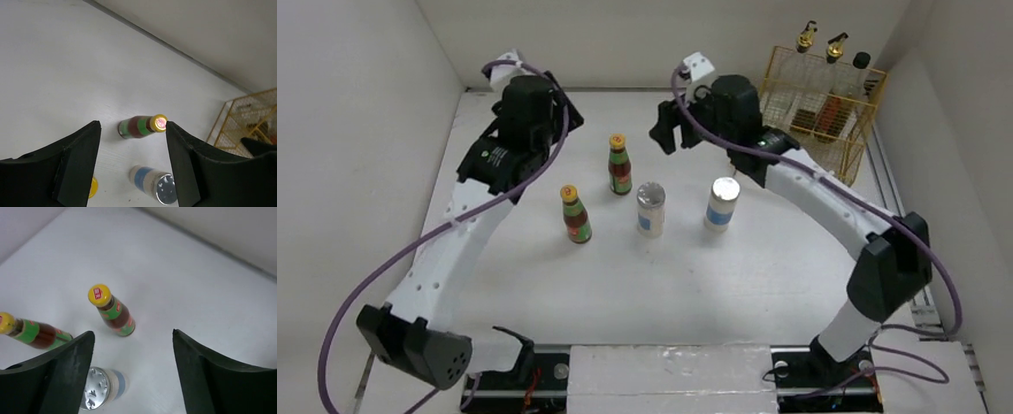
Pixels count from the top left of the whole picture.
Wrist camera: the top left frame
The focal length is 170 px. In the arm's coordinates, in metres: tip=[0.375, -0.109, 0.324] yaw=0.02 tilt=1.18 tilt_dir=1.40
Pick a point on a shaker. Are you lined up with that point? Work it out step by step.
Shaker: pixel (153, 183)
Where the gripper would land if it went straight down: (86, 140)
Offset right in the image ≈ 0.114 m
Offset up in the image ≈ -0.086 m
Image right, in the arm's axes = (cos(yaw), sin(yaw)) = (cos(0.02), sin(0.02)) = (1.000, 0.020)
Image up, in the arm's axes = (-sin(yaw), cos(yaw)) = (-0.020, 1.000)
Move = offset right × image right + offset up × image up = 0.114 × (1.000, 0.020) + (-0.086) × (-0.020, 1.000) = (0.116, -0.084) m
Goal = tip + move = (0.375, -0.109) + (0.116, -0.084) = (0.491, -0.193) m
Distance to move = √(0.116² + (-0.084)²) = 0.143 m
Lined up (within 0.02 m)? 0.143 ≥ 0.02, so no
